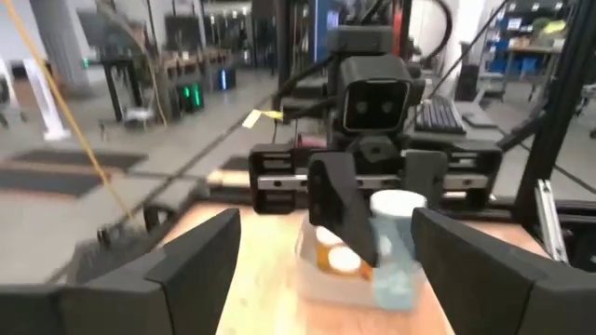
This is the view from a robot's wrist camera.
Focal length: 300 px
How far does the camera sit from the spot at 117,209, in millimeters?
2283 mm
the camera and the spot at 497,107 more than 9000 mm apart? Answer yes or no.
no
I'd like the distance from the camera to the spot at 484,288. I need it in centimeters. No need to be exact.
7 cm
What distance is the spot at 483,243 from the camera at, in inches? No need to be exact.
3 in
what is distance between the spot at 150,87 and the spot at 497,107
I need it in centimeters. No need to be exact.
475 cm
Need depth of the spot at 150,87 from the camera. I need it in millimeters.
4208 mm
